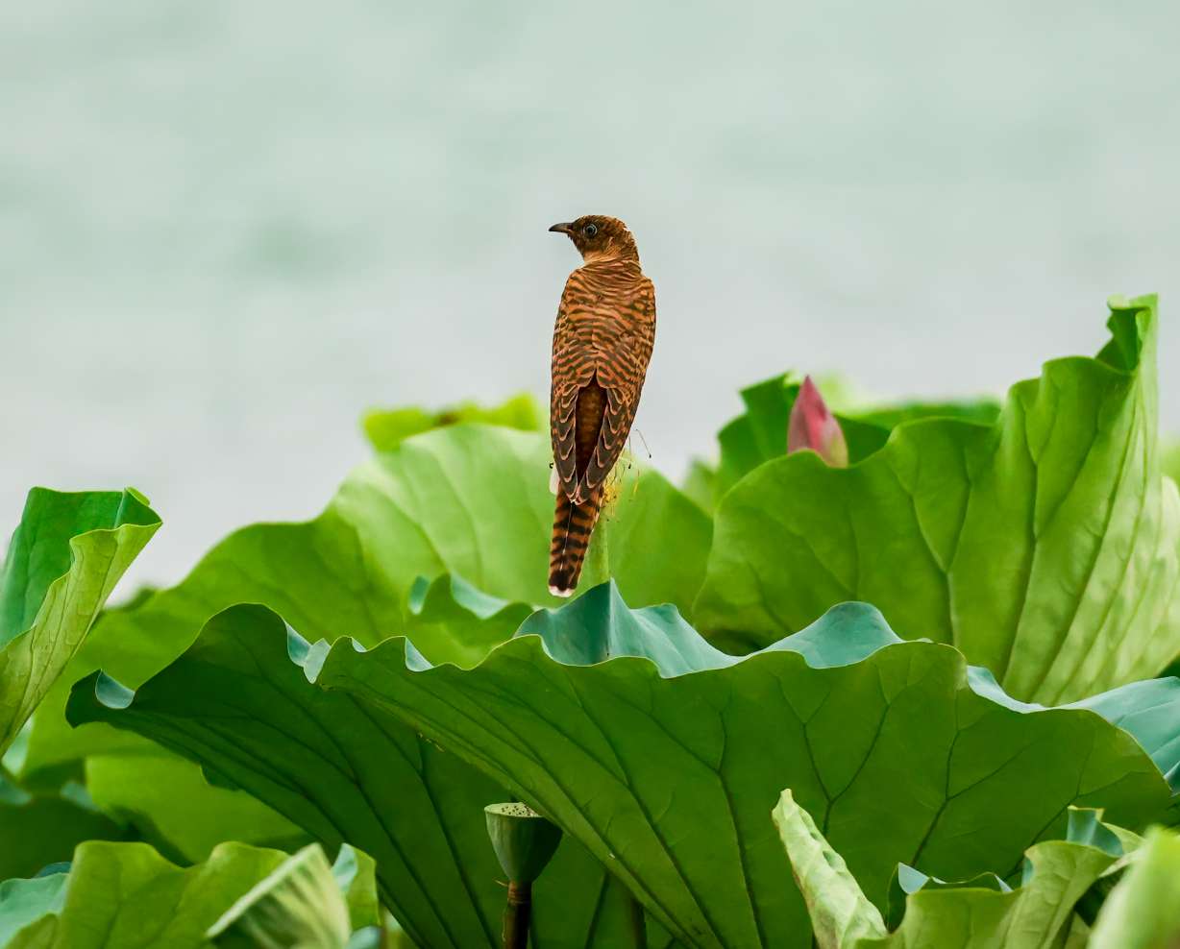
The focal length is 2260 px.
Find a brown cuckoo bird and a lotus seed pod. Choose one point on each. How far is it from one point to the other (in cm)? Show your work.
Brown cuckoo bird: at (595, 381), depth ≈ 143.1 cm
Lotus seed pod: at (522, 839), depth ≈ 147.9 cm
Offset across the image ≈ 30.2 cm
Depth offset = 147.9 - 143.1 = 4.8 cm
Straight-line distance = √(offset across the image² + depth offset²) = √(30.2² + 4.8²) = 30.6 cm
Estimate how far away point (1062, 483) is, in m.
1.961
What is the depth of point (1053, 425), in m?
1.950
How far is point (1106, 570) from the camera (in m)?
1.968
